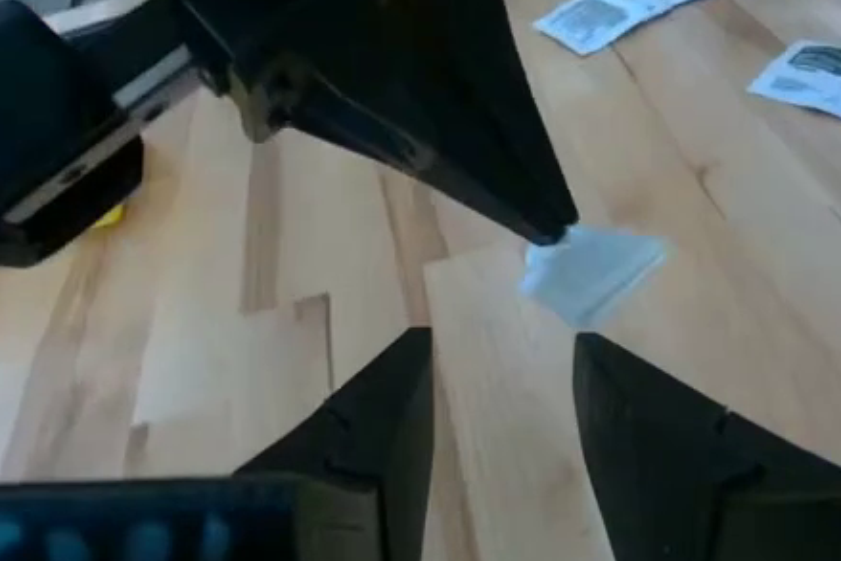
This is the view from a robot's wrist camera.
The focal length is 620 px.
1. Is the thin white packet located at (590, 22) on the gripper's right or left side?
Right
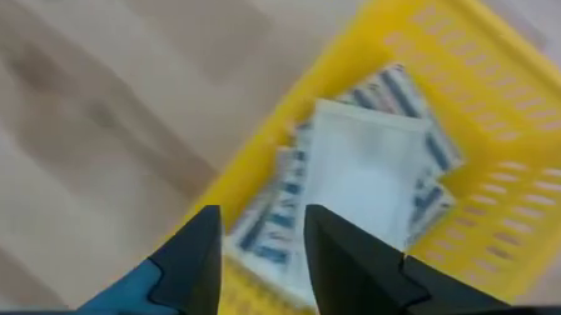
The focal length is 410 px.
2. Is the small white packet located at (367, 141) on the gripper's right or left side?
Right
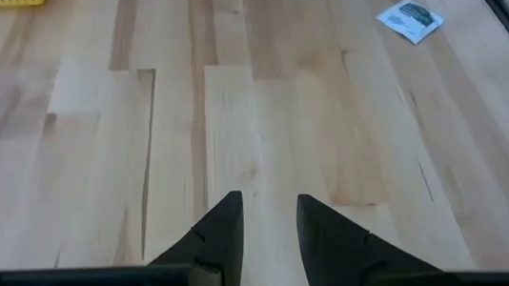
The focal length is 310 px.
3. Is the white printed packet on the gripper's right or left side?
Right
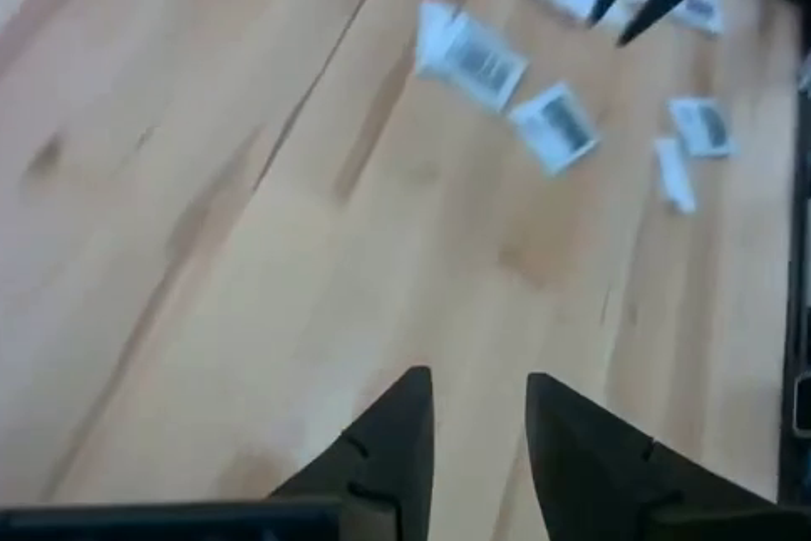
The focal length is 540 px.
4. Is the narrow white packet located at (553, 124) on the gripper's right or left side?
Right
